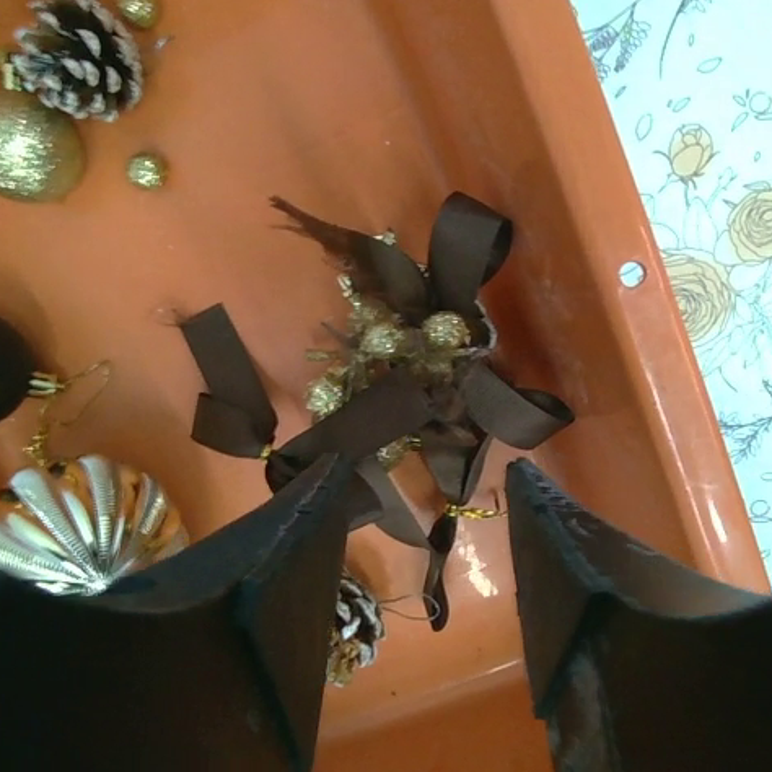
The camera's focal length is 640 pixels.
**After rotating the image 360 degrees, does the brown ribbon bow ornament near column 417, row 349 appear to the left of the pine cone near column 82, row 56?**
no

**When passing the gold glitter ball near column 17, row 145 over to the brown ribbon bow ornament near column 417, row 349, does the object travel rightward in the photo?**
yes

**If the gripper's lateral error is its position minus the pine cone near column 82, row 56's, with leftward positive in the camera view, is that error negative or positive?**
negative

